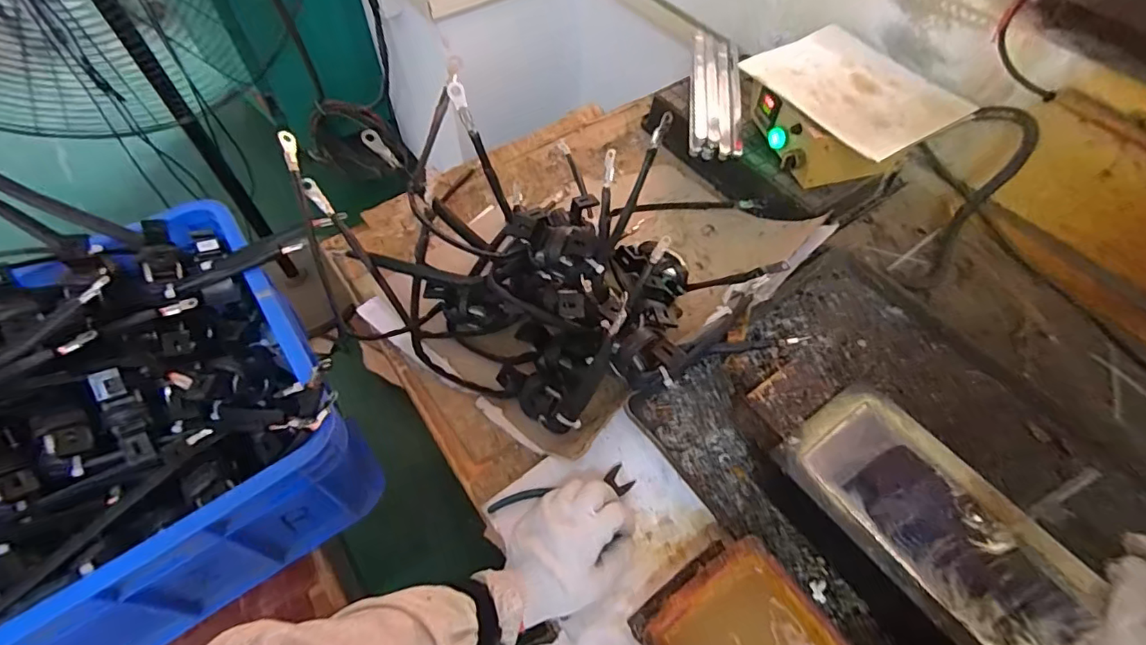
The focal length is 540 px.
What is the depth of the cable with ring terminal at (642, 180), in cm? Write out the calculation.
Edges: (672, 114), (608, 247)
True size ≈ 15.6 cm
Size in the image = √((672 − 608)² + (247 − 114)²) = 148 px
Depth = focal length × true size / size in the image = 540 × 15.6 / 148 = 56.9 cm
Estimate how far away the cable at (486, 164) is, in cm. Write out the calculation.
Edges: (450, 78), (508, 222)
True size ≈ 18.1 cm
Size in the image = √((508 − 450)² + (222 − 78)²) = 155 px
Depth = focal length × true size / size in the image = 540 × 18.1 / 155 = 63.1 cm
